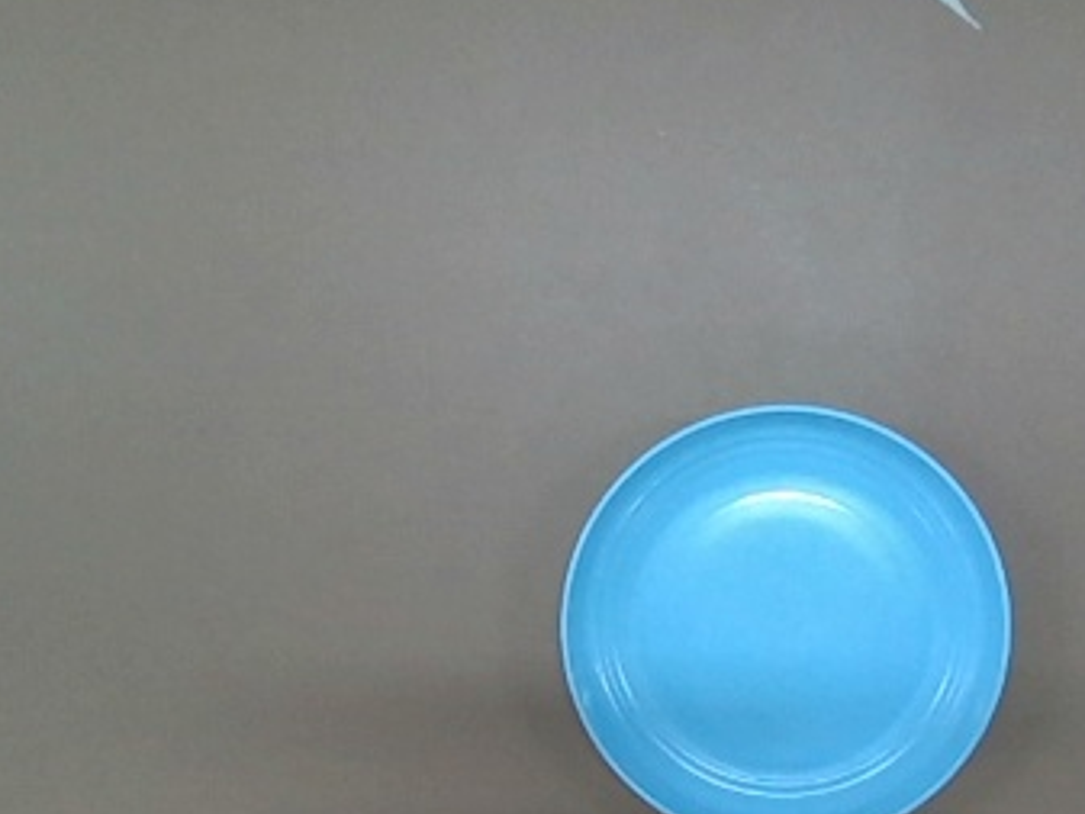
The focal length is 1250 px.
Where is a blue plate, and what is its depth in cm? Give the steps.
Pixel: (787, 606)
Edge pixels: (630, 470), (944, 784)
Size in the image = sqrt((944 - 630)**2 + (784 - 470)**2) = 444 px
True size ~ 19.5 cm
Distance = focal length * true size / size in the image = 1250 * 19.5 / 444 = 54.9 cm
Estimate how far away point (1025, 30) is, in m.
0.55
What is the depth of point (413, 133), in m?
0.56
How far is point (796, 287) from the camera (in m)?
0.56
